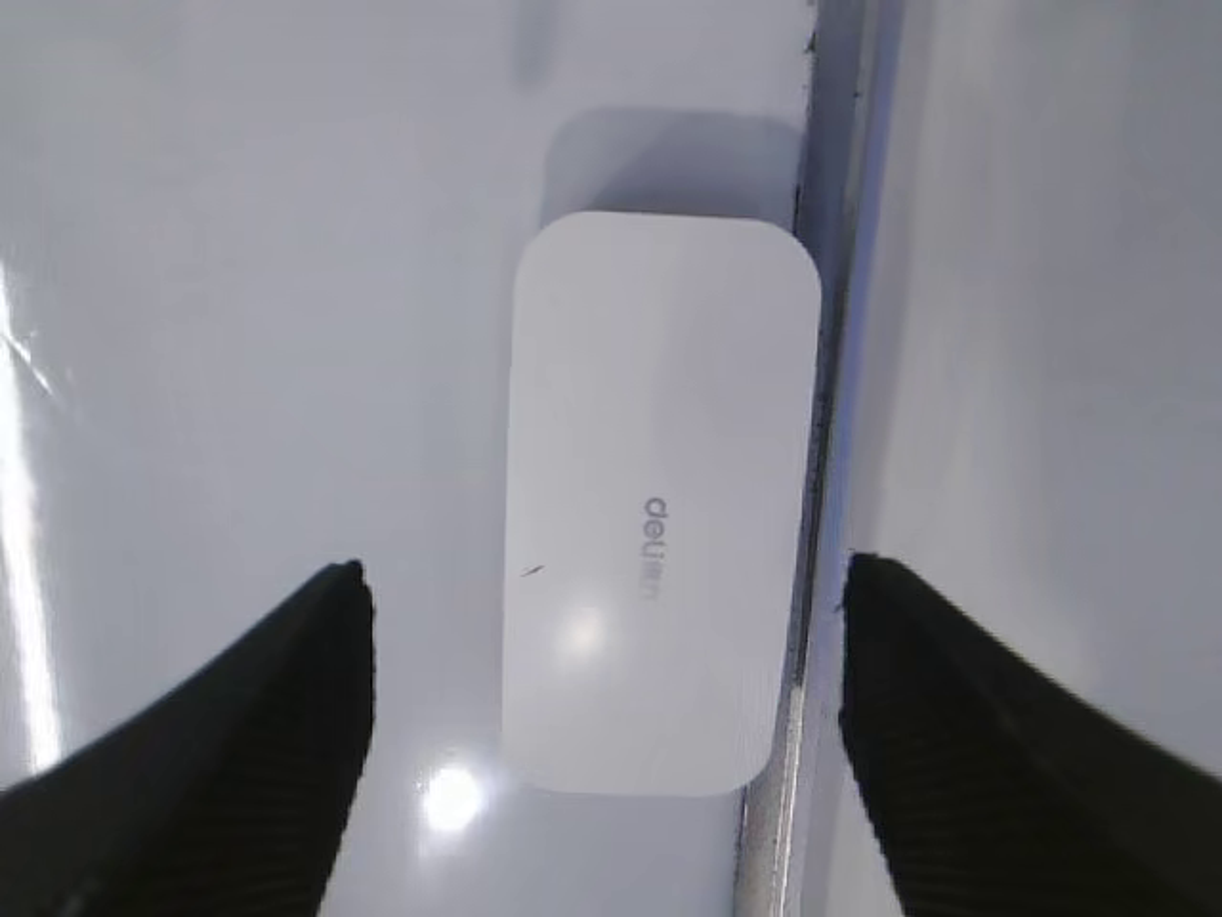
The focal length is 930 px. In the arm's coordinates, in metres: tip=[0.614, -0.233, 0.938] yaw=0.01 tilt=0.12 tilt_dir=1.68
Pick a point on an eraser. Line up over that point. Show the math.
Eraser: pixel (659, 501)
Where the gripper would land: (603, 443)
Offset right in the image ≈ 0.012 m
Offset up in the image ≈ -0.012 m
Image right, in the arm's axes = (cos(yaw), sin(yaw)) = (cos(0.01), sin(0.01)) = (1.000, 0.010)
Image up, in the arm's axes = (-sin(yaw), cos(yaw)) = (-0.010, 1.000)
Move = offset right × image right + offset up × image up = 0.012 × (1.000, 0.010) + (-0.012) × (-0.010, 1.000) = (0.012, -0.012) m
Target = tip + move = (0.614, -0.233) + (0.012, -0.012) = (0.626, -0.245) m
Distance to move = √(0.012² + (-0.012)²) = 0.017 m
Lined up before the move (within 0.02 m)? 0.017 < 0.02, so yes
